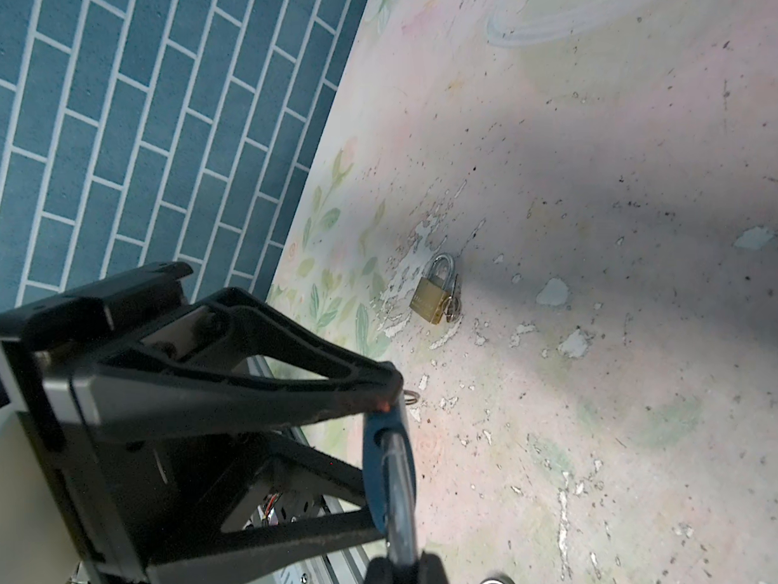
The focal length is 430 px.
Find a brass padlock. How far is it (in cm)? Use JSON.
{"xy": [434, 302], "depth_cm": 34.3}
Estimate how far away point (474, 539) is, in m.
0.28
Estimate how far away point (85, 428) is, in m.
0.11
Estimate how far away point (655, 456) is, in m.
0.21
